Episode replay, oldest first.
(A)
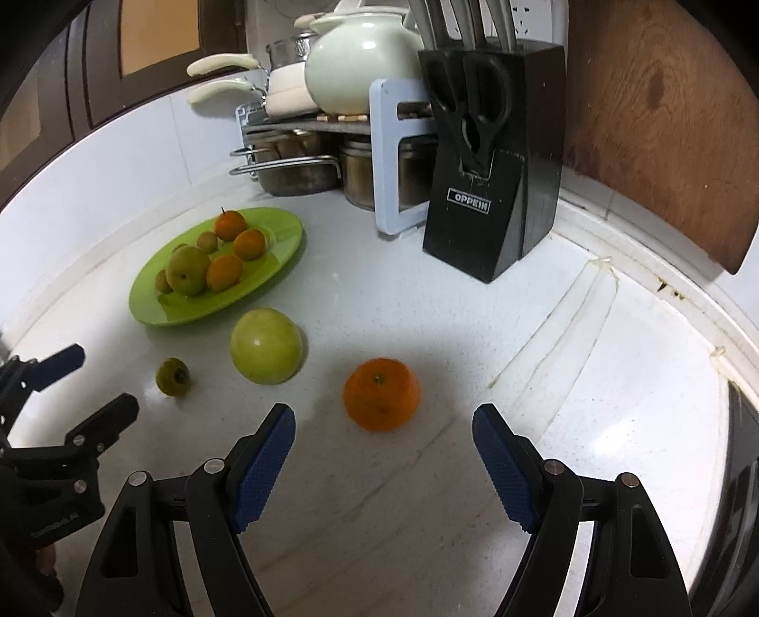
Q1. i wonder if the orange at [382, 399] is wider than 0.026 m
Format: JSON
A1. {"estimate": true}

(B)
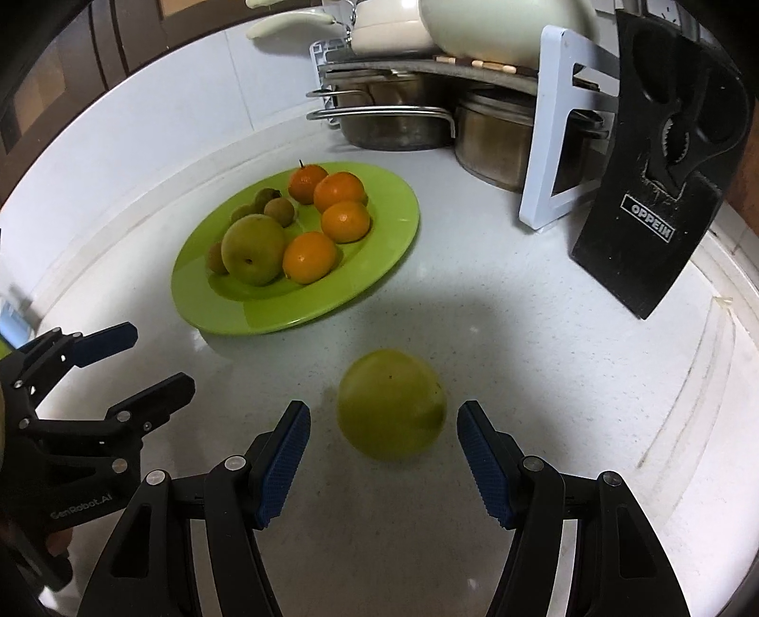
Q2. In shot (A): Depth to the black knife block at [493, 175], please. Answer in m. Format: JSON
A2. {"estimate_m": 0.197}

